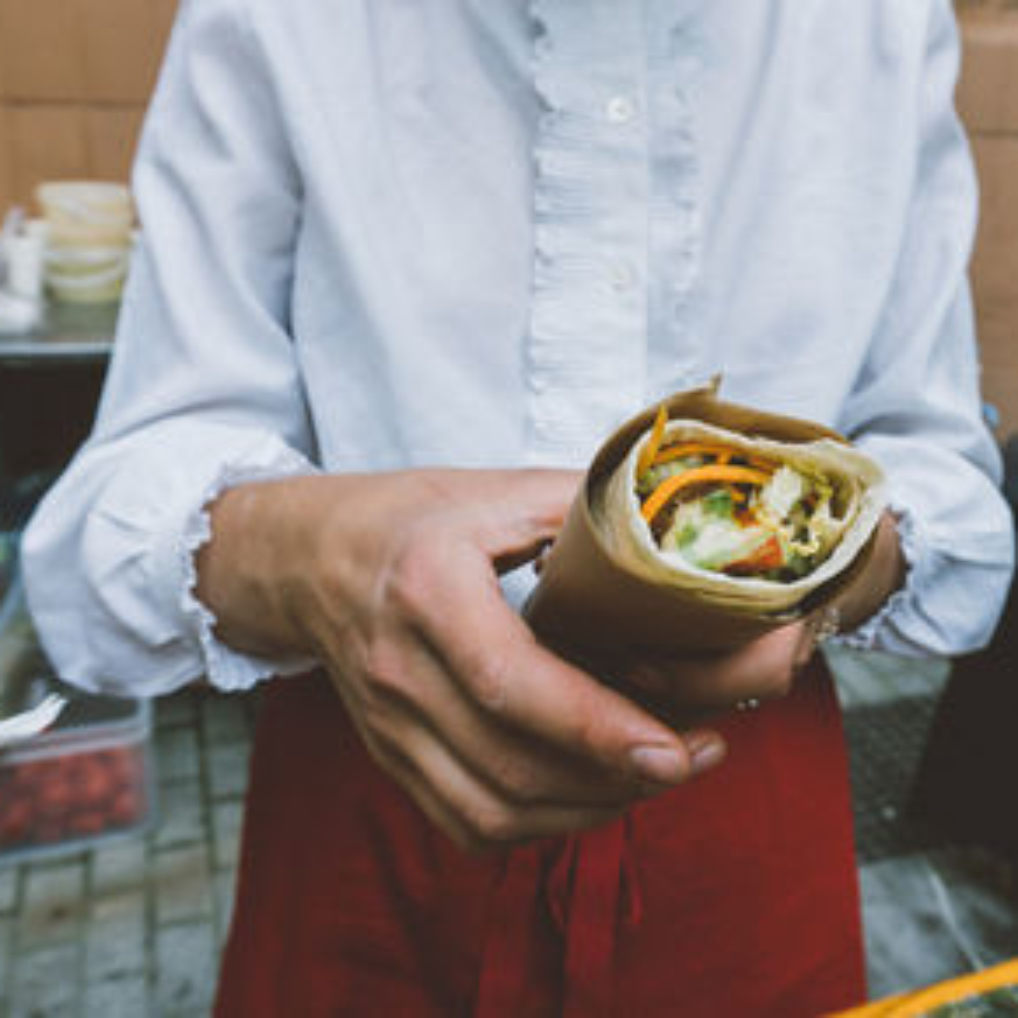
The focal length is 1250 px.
The paper wrapper measures 9.4cm across.
A gripper closing on the shirt cuff @ x=190, y=547 needs an opening of about 10.8cm.
The shirt cuff @ x=190, y=547 sits 56.3cm from the camera.
Between the plastic container @ x=54, y=792 and the paper wrapper, the more distant from the lens is the plastic container.
